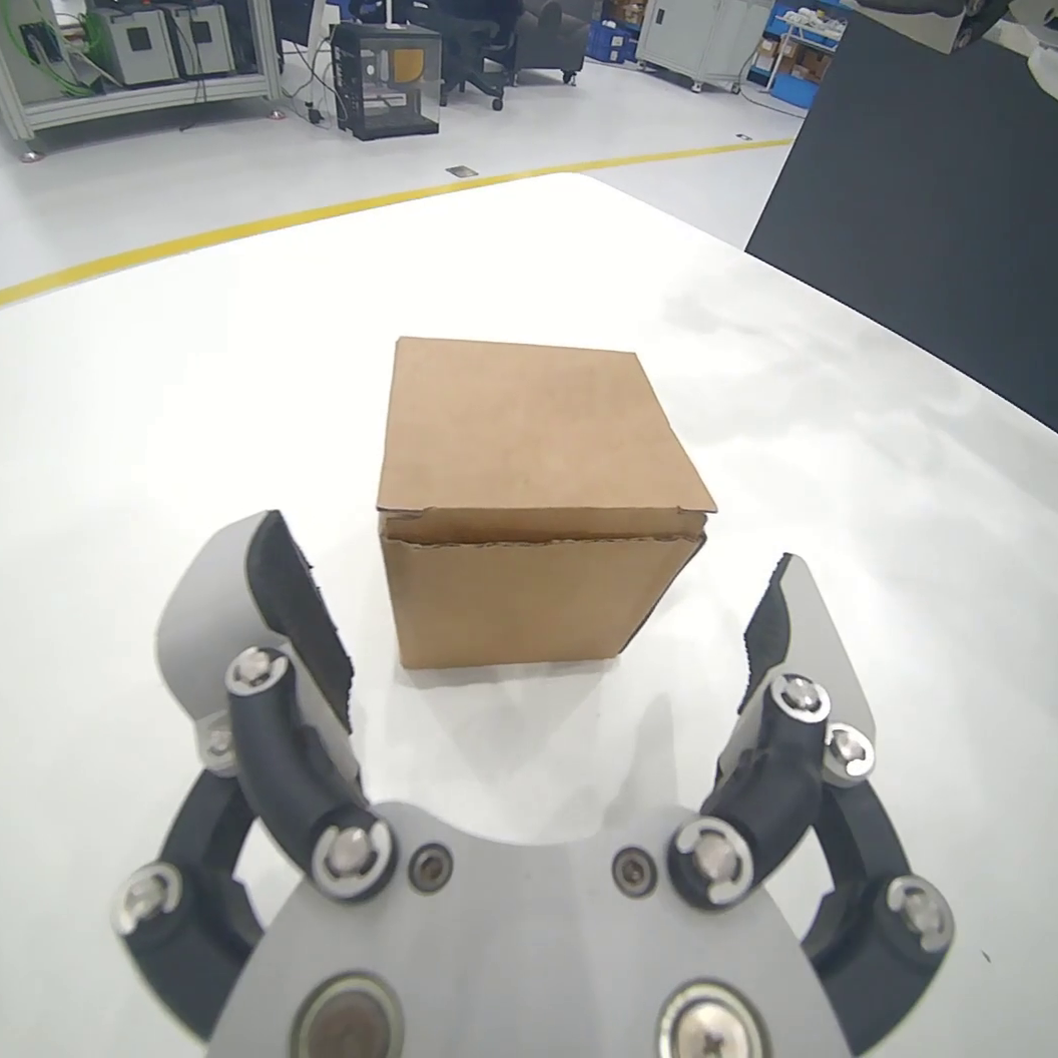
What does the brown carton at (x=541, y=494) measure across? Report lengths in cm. 8.2 centimetres.
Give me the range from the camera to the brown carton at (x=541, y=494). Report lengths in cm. 11.7 centimetres.
